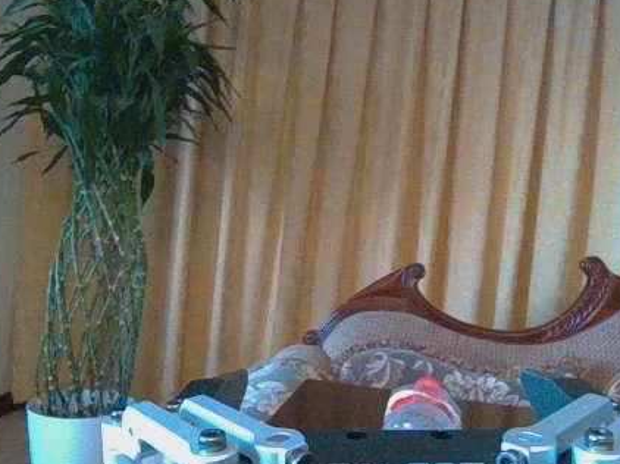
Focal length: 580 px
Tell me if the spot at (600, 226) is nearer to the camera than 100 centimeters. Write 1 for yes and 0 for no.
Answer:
0
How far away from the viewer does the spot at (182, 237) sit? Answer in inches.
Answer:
I'd estimate 101.8 inches.
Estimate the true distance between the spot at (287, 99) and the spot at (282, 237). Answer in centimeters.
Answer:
roughly 59.3 centimeters
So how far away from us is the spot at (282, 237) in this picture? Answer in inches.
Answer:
Maybe 99.6 inches.
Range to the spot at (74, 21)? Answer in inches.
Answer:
It's roughly 69.2 inches from the lens.
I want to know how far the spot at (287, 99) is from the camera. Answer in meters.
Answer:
Somewhere near 2.511 meters.
